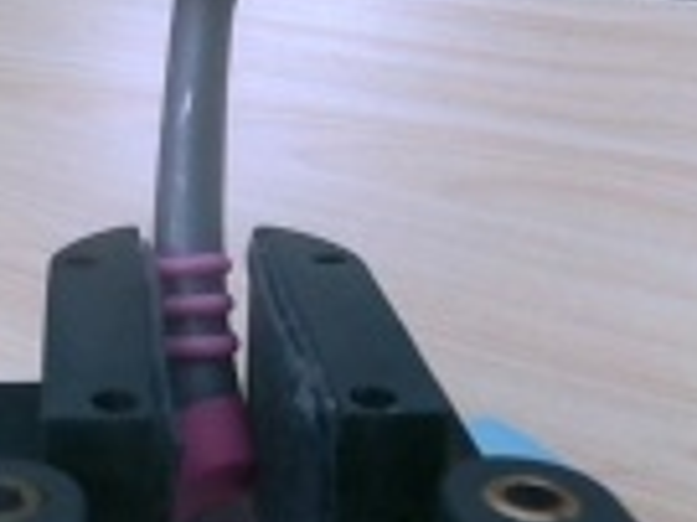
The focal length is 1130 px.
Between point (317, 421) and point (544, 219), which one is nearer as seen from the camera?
point (317, 421)

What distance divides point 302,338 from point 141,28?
32.8 centimetres

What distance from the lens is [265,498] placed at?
0.296 feet

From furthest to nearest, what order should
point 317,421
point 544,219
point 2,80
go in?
point 2,80 > point 544,219 > point 317,421

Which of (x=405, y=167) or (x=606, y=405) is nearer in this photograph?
(x=606, y=405)

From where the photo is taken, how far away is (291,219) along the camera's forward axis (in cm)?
31.7

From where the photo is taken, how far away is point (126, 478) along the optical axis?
3.03 inches

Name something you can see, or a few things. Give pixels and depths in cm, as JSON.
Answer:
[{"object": "toothbrush", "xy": [193, 105], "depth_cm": 10.5}]

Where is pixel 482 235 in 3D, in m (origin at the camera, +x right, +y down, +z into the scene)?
(0.033, -0.007, 0.309)

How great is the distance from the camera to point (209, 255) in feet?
0.334

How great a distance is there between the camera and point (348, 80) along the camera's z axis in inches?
14.32

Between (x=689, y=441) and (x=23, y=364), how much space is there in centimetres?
15.5

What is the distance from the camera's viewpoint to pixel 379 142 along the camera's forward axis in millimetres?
341

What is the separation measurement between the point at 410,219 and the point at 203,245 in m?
0.214

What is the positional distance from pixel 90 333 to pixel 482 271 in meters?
0.220

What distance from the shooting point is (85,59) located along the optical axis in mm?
385

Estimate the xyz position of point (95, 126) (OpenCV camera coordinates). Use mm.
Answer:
(-81, -43, 355)

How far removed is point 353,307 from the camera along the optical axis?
92 mm
